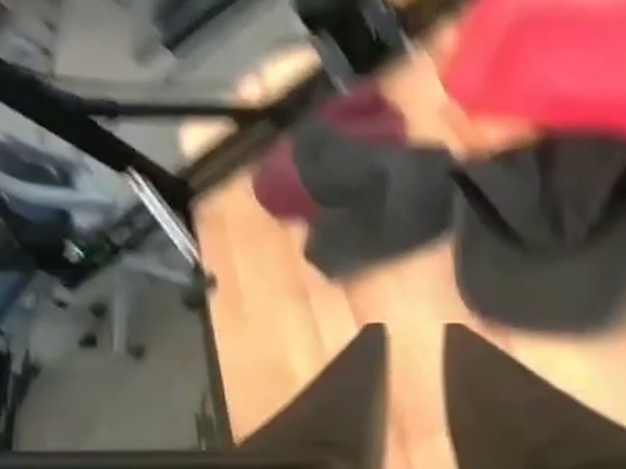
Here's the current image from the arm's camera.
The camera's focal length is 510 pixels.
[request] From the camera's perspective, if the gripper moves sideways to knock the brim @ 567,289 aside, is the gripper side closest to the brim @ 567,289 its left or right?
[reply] right
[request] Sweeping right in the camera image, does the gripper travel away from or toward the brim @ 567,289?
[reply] toward
